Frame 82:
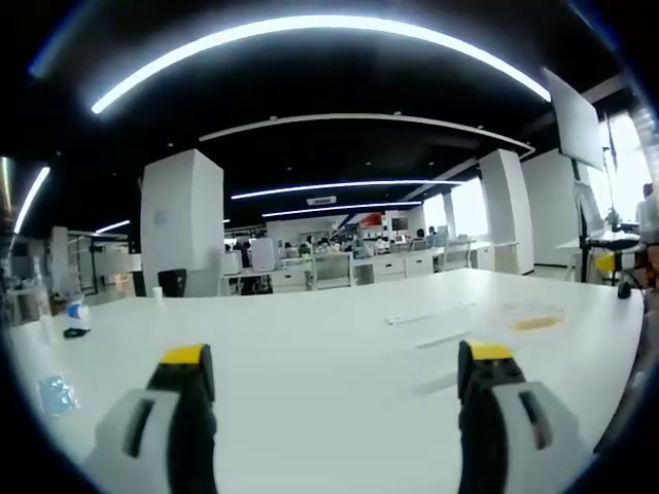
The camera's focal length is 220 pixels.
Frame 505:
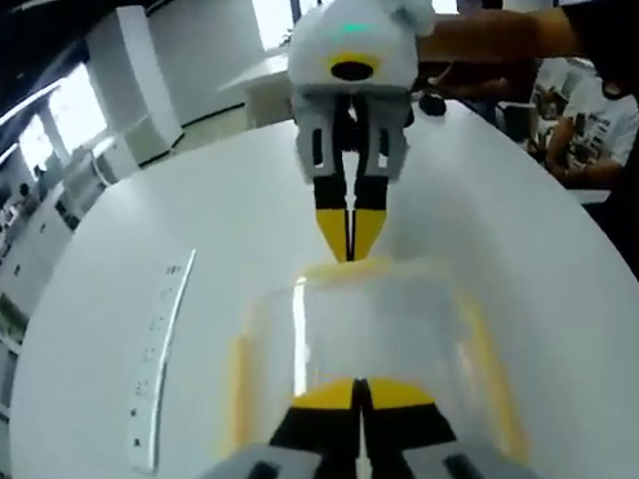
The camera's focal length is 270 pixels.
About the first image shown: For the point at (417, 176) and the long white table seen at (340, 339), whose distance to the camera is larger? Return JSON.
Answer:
{"answer": "point at (417, 176)"}
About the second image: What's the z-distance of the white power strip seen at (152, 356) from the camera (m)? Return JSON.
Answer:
{"answer_m": 0.25}
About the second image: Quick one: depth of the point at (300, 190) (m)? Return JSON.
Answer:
{"answer_m": 0.41}
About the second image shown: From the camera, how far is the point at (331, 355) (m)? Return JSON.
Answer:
{"answer_m": 0.22}
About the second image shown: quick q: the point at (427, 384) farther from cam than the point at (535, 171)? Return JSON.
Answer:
{"answer": false}
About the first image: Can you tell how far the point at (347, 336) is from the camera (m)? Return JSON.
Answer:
{"answer_m": 0.51}
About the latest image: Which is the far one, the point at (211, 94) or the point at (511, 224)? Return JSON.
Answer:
{"answer": "point at (211, 94)"}
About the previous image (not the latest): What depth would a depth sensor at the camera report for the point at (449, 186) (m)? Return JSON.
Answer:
{"answer_m": 5.42}
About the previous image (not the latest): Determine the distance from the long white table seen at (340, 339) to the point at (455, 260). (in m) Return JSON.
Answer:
{"answer_m": 2.64}
